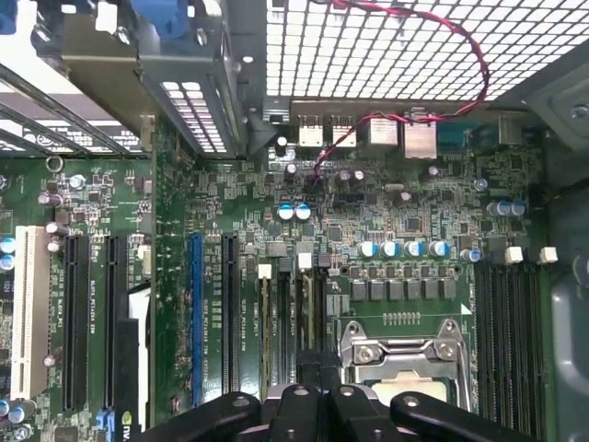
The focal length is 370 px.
The spot at pixel (323,420) — depth? (in cm)
Answer: 11.5 centimeters
Please identify which of the spot at pixel (193,308) and the spot at pixel (80,81) is nearest the camera.
Answer: the spot at pixel (80,81)
What is the depth value of the processor socket at (405,354)? (in cm)
Answer: 20.0 centimeters
What is the depth value of the spot at pixel (55,146)? (in cm)
Answer: 18.1 centimeters
how far away is the spot at pixel (339,339) from the camera in this shot
(in cm)
Answer: 20.0 centimeters
